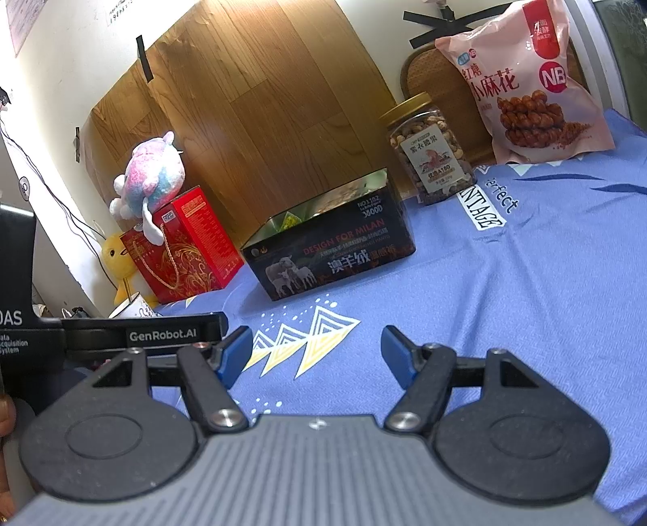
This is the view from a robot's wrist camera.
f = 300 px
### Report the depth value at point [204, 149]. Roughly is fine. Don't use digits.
Five hundred sixty-nine millimetres.

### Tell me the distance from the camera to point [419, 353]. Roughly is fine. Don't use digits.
Eighty-nine millimetres.

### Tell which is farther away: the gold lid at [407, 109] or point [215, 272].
Point [215, 272].

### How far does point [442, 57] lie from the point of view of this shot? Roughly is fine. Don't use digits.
Three hundred eighty-five millimetres.

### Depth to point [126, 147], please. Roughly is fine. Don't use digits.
Five hundred ninety-two millimetres.

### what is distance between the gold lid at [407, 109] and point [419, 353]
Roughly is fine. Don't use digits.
Three hundred ninety-four millimetres.

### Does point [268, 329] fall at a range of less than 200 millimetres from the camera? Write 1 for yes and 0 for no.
0

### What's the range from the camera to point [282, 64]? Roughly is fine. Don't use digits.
Four hundred fifty millimetres.

